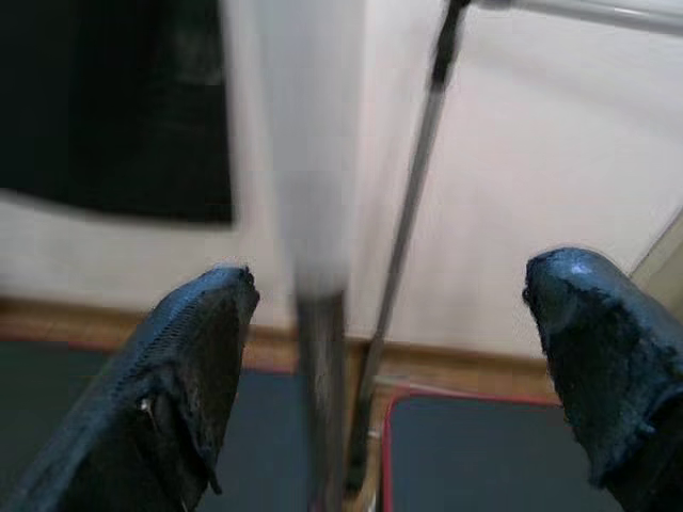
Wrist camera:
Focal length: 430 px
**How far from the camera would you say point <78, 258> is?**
~82.5 centimeters.

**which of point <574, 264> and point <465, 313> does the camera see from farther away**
Point <465, 313>.

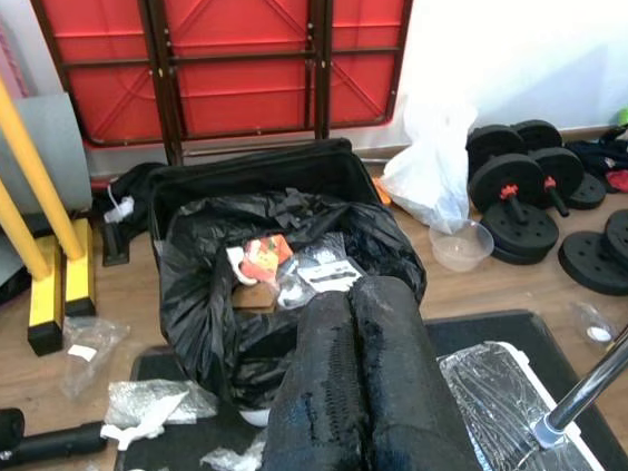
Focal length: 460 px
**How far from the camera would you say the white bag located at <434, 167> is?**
~122.3 centimeters.

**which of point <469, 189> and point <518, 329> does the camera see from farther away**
Point <469, 189>.

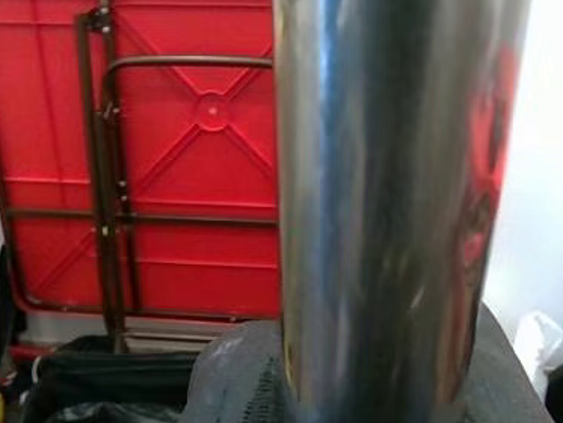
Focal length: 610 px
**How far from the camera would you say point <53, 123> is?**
~109.9 centimeters.

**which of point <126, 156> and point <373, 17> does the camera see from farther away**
Point <126, 156>.

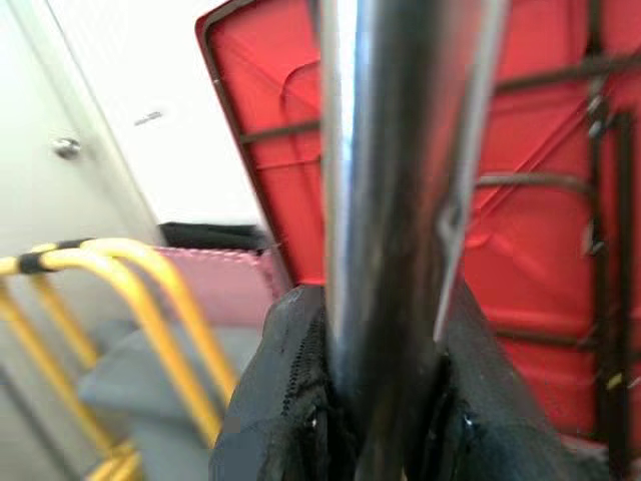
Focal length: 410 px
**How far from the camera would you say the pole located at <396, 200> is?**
~5.7 centimeters.

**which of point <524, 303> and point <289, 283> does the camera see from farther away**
Point <289, 283>.

